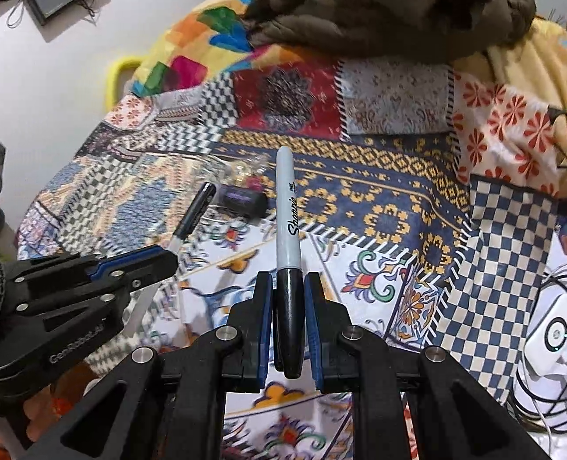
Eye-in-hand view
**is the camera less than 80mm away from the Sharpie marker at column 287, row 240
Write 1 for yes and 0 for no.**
0

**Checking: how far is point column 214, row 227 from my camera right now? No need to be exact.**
288mm

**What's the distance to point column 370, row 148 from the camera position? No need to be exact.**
280mm

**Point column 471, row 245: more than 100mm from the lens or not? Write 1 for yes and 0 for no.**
1

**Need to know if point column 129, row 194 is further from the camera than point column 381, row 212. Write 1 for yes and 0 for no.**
1

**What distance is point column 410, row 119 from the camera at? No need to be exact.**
296mm

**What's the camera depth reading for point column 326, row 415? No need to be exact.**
165mm

